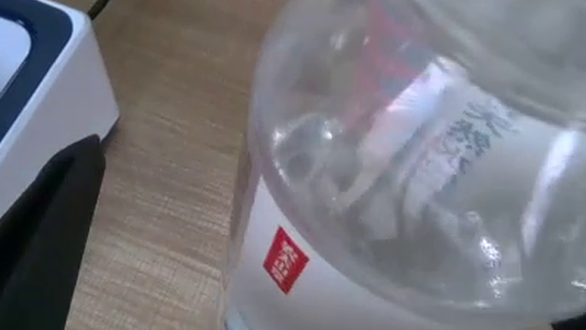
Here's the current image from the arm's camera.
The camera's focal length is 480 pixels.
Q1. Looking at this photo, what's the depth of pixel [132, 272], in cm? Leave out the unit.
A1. 19.6

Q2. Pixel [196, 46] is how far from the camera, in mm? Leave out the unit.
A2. 265

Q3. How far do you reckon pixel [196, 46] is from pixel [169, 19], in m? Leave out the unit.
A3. 0.025

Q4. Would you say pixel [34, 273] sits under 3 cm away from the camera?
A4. No.

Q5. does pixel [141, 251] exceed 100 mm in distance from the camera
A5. Yes.

